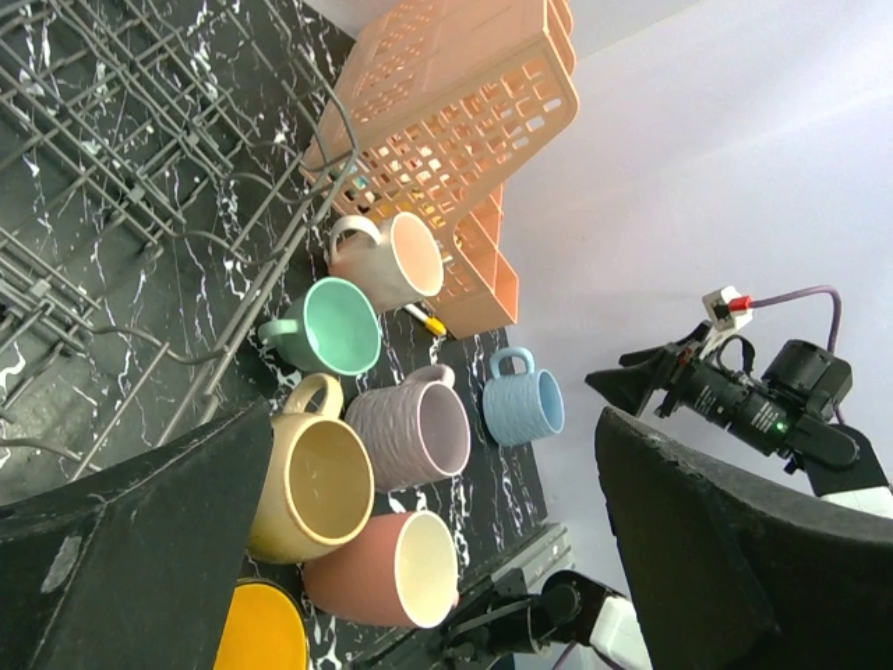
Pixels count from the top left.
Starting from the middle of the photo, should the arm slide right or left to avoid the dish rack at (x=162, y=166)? right
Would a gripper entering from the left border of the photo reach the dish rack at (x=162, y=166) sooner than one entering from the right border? yes
